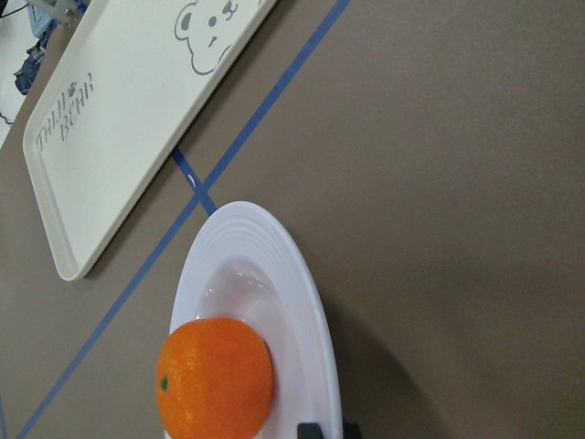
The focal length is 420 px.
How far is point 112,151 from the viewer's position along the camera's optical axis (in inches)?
16.87

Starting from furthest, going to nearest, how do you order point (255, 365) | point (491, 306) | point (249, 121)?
point (249, 121) > point (255, 365) > point (491, 306)

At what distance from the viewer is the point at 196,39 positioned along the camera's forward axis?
0.373 m

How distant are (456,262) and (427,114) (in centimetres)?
8.4

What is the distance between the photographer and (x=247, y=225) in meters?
0.214

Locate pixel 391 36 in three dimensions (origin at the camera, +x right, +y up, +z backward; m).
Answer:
(0.060, 0.111, -0.258)

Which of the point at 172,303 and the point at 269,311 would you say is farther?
the point at 172,303

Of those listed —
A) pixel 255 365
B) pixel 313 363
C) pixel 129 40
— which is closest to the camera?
pixel 313 363

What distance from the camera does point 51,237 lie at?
45.9 cm

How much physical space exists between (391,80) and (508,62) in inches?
2.51

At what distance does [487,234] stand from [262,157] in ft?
0.530

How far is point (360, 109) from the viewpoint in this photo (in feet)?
0.861

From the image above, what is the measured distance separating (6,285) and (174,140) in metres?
0.353

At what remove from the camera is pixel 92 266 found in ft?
1.377

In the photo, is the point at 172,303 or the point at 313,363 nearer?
the point at 313,363

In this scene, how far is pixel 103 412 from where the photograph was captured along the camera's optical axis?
372mm

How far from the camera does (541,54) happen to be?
206mm

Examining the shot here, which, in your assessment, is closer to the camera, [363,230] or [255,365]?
[255,365]

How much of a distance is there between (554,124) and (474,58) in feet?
0.183

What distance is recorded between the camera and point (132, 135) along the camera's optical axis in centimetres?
41.0

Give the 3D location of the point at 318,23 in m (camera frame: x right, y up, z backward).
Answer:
(0.017, 0.136, -0.294)

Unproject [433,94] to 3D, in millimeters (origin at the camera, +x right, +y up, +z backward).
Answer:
(78, 69, -236)

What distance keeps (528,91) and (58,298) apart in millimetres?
464
